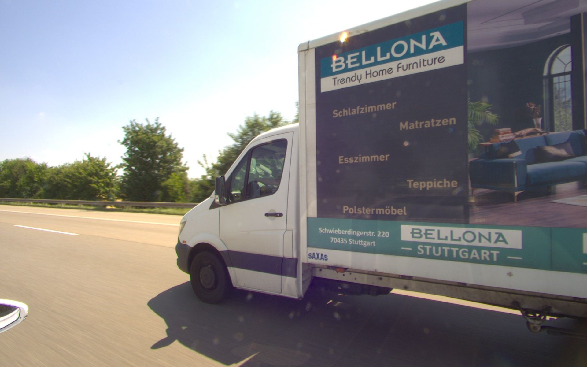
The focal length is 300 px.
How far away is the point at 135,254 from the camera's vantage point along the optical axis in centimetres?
733

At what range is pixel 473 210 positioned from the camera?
2.32 metres

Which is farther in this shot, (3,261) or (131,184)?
(131,184)

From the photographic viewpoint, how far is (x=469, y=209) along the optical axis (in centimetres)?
234

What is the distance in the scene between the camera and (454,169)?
94.6 inches

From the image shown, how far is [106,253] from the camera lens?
24.3ft

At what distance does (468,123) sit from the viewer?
235cm

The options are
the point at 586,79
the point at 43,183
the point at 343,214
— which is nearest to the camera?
the point at 586,79

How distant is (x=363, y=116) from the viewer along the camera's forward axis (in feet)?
10.1

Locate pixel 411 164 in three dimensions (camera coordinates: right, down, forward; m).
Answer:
(1.00, -0.20, 2.56)

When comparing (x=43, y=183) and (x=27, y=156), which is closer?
(x=43, y=183)

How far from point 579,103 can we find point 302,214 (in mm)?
2380

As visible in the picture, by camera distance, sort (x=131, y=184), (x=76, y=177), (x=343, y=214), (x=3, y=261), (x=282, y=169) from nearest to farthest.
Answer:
(x=343, y=214) → (x=282, y=169) → (x=3, y=261) → (x=131, y=184) → (x=76, y=177)

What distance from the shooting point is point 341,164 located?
9.97 ft

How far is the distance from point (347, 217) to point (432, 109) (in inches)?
47.7

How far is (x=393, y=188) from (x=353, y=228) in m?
0.59

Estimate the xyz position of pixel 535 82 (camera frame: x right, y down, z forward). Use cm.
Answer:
(171, -73, 213)

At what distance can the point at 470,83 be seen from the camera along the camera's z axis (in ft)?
7.70

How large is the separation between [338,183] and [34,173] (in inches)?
2034

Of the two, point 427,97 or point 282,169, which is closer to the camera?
point 427,97

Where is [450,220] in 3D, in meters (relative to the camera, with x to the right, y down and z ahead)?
(1.25, 0.24, 2.40)

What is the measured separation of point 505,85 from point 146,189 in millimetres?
28634

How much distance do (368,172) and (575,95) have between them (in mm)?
1570
